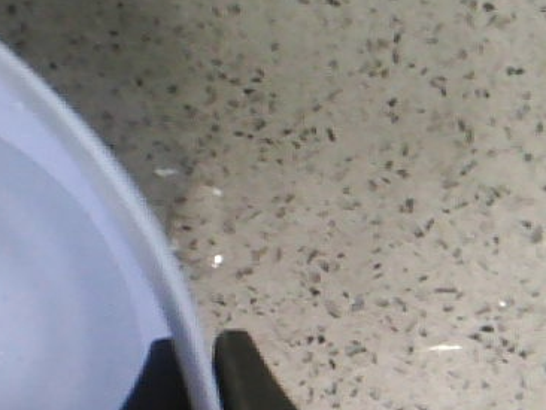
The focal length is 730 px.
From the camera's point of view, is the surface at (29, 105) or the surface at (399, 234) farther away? surface at (399, 234)
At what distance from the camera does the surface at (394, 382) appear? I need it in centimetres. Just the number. 16.6
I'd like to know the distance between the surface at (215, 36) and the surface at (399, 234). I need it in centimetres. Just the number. 5.9
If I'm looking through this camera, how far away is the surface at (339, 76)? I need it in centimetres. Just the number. 16.1
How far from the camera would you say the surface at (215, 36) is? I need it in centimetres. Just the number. 15.9
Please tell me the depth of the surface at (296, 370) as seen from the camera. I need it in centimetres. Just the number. 16.5
